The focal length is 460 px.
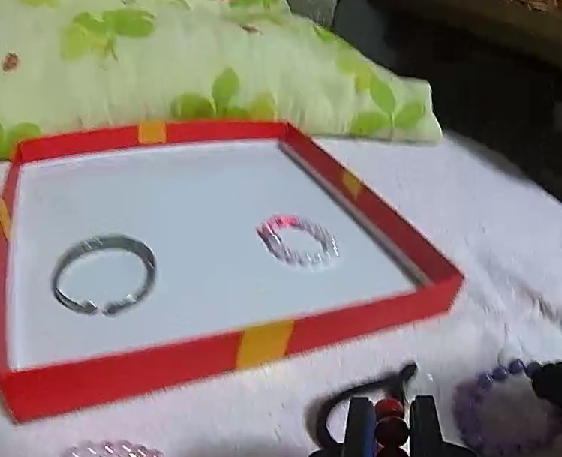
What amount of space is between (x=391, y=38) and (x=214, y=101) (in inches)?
32.62

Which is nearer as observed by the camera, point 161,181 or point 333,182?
point 161,181

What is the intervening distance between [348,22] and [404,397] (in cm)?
105.0

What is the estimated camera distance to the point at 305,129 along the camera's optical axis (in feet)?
1.728

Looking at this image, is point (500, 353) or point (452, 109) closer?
point (500, 353)

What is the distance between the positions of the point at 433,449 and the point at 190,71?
430 mm

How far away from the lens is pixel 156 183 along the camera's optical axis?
0.361m

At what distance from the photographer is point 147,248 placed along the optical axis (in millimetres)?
274

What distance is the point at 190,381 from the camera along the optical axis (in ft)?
0.678

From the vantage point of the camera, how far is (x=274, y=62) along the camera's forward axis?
1.583 feet

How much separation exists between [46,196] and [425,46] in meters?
1.067

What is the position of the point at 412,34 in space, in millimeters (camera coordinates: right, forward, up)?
(319, 1107, 522)

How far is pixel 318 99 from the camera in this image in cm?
51.4

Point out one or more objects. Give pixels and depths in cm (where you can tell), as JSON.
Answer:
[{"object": "green leaf-print pillow", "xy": [85, 63], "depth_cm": 40.1}, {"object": "silver bangle", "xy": [104, 273]}, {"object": "pink-white bead bracelet", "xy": [299, 238]}, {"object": "purple bracelet", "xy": [497, 422]}, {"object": "red tray", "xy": [250, 339], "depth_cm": 20.9}]

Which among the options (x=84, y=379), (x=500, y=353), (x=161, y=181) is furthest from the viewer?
(x=161, y=181)

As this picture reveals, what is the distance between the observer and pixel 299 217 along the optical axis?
35.0 cm

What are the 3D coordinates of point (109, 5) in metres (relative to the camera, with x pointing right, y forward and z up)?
(-0.220, 0.489, 0.272)

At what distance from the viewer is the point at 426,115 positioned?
1.921 feet
